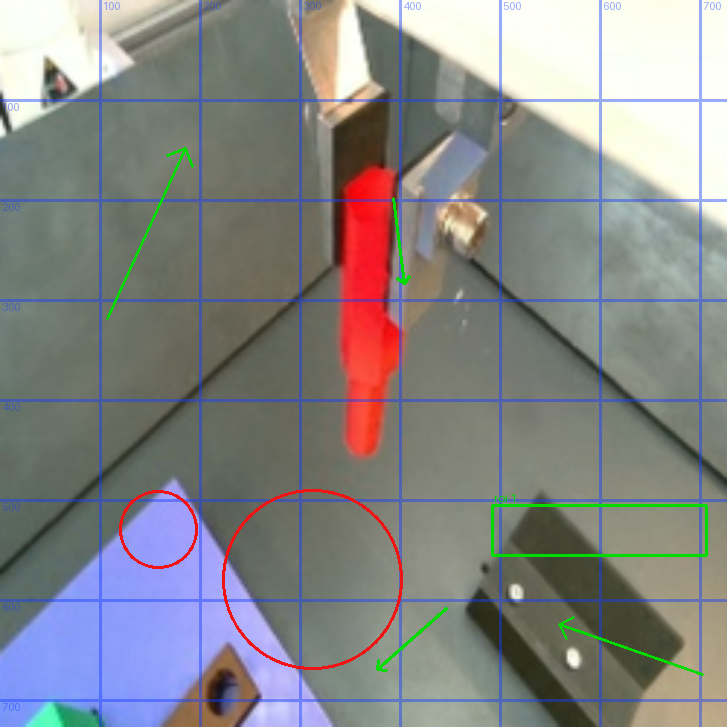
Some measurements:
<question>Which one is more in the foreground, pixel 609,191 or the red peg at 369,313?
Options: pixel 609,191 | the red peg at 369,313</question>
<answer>the red peg at 369,313</answer>
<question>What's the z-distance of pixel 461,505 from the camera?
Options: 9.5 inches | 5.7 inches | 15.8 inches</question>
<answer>15.8 inches</answer>
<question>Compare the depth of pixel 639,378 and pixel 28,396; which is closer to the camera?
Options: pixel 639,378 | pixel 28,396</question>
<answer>pixel 28,396</answer>
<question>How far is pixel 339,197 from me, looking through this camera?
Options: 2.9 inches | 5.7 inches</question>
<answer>5.7 inches</answer>
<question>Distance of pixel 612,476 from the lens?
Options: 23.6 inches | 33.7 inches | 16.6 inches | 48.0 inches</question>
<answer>16.6 inches</answer>
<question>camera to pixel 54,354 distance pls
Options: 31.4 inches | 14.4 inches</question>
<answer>14.4 inches</answer>
